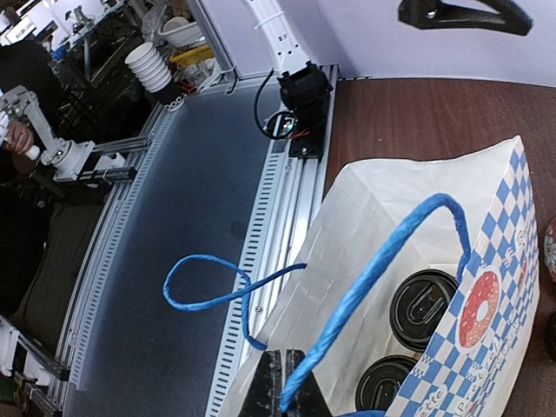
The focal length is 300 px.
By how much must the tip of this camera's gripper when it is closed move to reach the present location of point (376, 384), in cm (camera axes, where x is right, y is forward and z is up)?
(9.2, 15.5, -12.3)

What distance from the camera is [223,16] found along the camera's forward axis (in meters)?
0.621

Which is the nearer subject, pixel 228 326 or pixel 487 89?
pixel 228 326

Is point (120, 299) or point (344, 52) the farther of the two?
point (344, 52)

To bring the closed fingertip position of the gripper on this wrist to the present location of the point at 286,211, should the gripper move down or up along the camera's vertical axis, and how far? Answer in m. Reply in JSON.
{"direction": "up", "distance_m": 0.046}

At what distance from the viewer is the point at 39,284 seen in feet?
2.114

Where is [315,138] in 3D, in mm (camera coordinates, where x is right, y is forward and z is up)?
(67, 583, 137)

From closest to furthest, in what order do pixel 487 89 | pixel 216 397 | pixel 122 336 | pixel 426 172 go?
pixel 426 172
pixel 216 397
pixel 122 336
pixel 487 89

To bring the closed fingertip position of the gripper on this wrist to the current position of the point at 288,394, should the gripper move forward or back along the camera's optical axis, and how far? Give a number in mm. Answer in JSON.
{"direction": "back", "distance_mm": 27}

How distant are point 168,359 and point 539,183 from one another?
2.453ft

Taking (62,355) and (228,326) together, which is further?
(62,355)

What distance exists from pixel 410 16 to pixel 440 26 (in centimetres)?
2.2

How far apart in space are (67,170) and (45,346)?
21.45 inches

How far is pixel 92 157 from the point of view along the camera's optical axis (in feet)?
2.703

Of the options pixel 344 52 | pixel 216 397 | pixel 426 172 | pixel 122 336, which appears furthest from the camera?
pixel 344 52

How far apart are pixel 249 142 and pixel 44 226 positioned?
704 millimetres

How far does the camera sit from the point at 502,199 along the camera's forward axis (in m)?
0.140

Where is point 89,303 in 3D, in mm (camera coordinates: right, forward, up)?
(-449, 558, -225)

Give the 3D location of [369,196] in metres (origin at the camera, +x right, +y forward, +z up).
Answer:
(0.074, 0.242, 0.008)

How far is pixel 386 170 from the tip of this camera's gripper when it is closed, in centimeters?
16.4

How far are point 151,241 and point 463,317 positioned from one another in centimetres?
59.4

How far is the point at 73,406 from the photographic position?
43.4 cm

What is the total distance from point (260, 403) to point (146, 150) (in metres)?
0.815

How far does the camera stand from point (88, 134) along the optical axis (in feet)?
8.461

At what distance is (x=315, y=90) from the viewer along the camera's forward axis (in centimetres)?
50.7

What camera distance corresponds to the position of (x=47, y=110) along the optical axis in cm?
183.2

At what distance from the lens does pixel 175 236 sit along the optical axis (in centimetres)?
57.3
